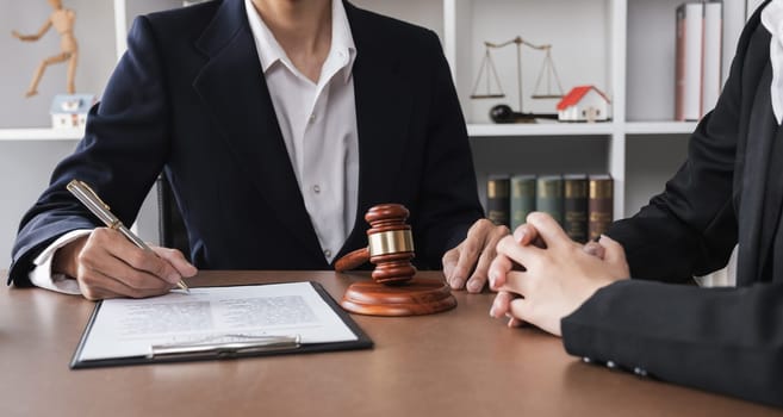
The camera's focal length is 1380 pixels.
The physical width of the pen held in hand near (107, 216) comes out to 1.0cm.
The estimated depth of the white document page from the camera is 110.3cm.
